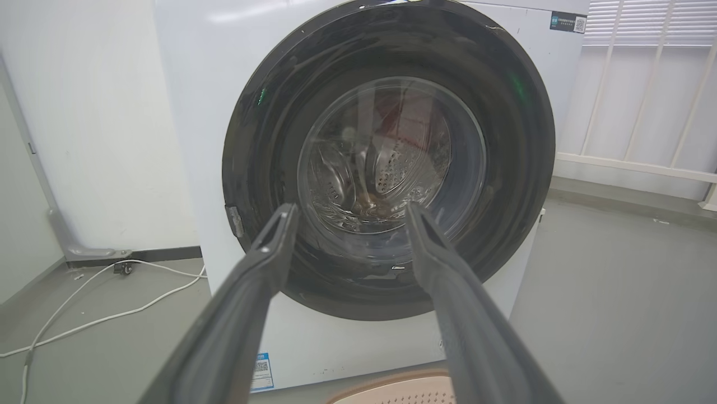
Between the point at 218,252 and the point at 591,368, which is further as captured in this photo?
the point at 591,368

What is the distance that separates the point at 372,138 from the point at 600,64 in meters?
1.554

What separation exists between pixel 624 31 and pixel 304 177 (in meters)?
1.711

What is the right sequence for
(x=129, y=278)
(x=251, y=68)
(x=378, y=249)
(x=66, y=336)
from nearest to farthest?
(x=251, y=68) → (x=378, y=249) → (x=66, y=336) → (x=129, y=278)

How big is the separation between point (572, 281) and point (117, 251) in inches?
65.31

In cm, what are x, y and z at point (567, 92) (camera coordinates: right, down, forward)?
(33.4, -16.2, 42.8)

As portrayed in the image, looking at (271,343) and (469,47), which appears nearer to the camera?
(469,47)

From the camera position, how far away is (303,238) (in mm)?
448

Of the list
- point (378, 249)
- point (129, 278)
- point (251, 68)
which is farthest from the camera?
point (129, 278)

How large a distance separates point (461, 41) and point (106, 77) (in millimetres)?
1046

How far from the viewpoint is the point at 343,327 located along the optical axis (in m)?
0.552

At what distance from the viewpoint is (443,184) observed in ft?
1.646

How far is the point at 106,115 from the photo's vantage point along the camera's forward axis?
859 mm

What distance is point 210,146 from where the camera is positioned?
1.237 ft

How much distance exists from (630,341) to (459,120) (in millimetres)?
752

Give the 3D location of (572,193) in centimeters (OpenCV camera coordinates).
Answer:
(116.5, -0.3, 146.7)

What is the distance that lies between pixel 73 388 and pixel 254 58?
2.881ft

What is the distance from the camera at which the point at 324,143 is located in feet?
1.403

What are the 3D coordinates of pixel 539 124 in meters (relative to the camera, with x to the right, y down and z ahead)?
(0.265, -0.102, 0.397)

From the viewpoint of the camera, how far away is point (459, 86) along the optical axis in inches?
15.45

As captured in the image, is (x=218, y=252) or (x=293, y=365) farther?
(x=293, y=365)

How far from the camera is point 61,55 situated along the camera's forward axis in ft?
2.522

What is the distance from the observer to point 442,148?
1.552 feet
